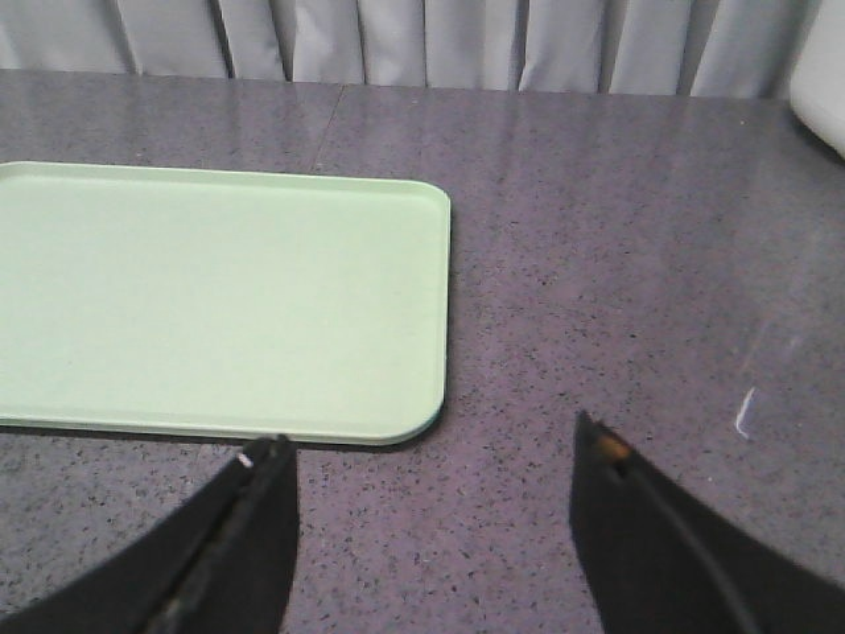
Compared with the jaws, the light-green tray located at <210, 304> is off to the left.
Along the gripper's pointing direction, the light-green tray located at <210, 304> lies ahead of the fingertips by 0.285 m.
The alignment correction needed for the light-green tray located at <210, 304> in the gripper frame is 0.136 m left and 0.075 m down.
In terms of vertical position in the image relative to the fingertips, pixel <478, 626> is further down.
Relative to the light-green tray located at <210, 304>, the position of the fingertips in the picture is lower.
